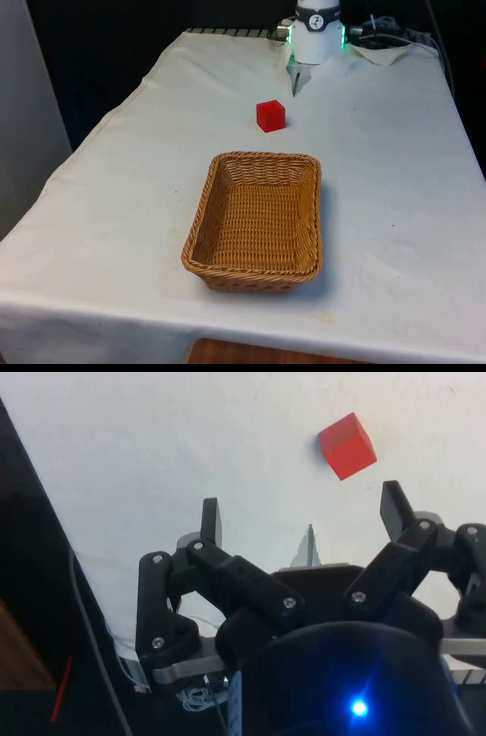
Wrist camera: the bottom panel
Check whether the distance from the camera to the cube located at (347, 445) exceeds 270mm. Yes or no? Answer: yes
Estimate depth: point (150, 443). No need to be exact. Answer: It's roughly 604mm from the lens.
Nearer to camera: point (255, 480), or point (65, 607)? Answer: Going with point (255, 480).
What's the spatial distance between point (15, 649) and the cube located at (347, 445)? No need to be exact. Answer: 851mm or so.
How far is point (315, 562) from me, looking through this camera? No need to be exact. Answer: It's about 755mm away.
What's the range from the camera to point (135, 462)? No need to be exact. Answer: About 626mm.
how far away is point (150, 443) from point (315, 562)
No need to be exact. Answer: Straight line: 322mm.
